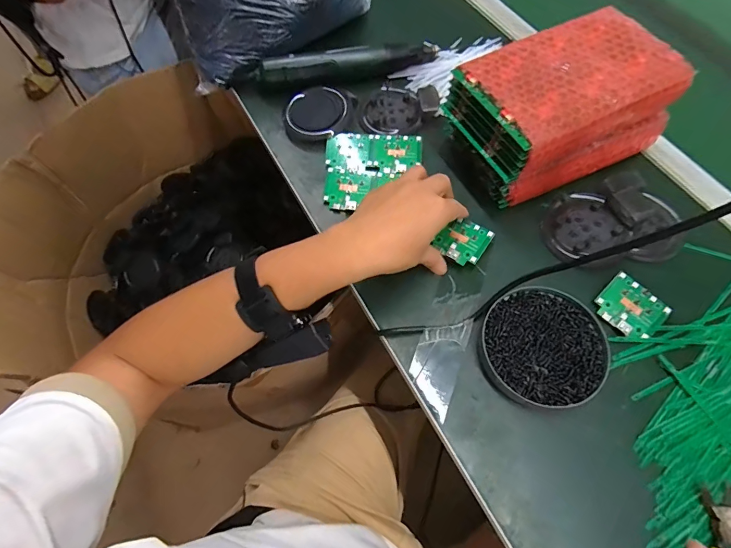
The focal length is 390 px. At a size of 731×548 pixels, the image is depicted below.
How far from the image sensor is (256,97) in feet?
1.758

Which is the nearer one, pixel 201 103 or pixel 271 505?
pixel 271 505

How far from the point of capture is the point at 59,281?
77.0 cm

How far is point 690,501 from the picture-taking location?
0.324m

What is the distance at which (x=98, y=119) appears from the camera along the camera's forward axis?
28.70 inches

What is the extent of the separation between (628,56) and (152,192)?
89.5 centimetres

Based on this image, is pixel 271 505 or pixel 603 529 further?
pixel 271 505

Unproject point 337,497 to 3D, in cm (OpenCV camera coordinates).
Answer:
(-3.6, 28.3, 49.7)

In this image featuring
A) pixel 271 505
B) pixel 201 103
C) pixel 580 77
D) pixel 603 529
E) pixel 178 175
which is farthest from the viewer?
pixel 178 175

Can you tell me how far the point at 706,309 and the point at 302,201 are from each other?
44.2cm

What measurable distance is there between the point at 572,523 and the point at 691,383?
6.80 inches

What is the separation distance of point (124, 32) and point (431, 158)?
73.8 cm

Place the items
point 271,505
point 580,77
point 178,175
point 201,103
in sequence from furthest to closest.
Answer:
1. point 178,175
2. point 201,103
3. point 271,505
4. point 580,77

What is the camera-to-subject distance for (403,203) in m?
0.347

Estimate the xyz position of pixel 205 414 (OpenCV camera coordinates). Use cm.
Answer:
(-41.8, 36.7, 102.4)

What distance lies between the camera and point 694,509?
322mm

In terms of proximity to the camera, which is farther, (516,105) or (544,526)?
(516,105)

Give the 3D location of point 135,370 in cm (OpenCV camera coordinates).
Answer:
(-19.5, 8.2, 33.2)

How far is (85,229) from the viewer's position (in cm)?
80.5

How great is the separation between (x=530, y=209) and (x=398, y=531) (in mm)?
418

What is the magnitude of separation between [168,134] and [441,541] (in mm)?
921

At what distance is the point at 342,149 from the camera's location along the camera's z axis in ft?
1.609

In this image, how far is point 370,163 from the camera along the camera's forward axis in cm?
48.2
